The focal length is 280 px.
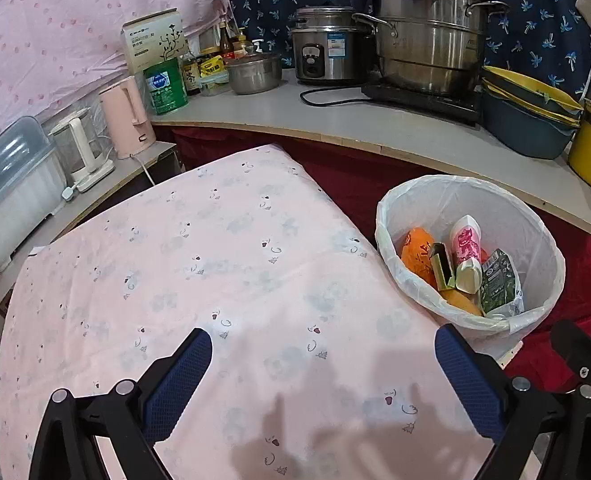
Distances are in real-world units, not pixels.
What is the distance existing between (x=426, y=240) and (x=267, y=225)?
224 millimetres

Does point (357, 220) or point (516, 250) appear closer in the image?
point (516, 250)

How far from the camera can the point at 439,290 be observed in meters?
0.26

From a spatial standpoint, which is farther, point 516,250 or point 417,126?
point 417,126

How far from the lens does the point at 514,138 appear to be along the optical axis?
1.221 ft

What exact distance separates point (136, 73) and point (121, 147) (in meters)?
0.26

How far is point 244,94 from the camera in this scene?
77.4cm

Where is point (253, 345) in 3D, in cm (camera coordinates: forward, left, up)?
(23.2, 3.9, -9.5)

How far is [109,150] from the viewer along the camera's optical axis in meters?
0.72

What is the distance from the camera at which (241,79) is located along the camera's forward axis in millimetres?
736

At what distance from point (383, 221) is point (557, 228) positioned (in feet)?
1.07

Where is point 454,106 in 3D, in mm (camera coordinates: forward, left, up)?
(449, -320, 281)

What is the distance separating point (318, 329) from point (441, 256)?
157 mm

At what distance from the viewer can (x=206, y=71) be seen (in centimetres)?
91.3

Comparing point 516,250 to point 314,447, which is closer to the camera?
point 314,447

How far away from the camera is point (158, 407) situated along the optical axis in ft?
0.22

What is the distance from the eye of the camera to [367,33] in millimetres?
610

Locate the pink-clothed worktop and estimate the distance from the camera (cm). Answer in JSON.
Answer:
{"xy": [213, 296], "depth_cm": 28.0}
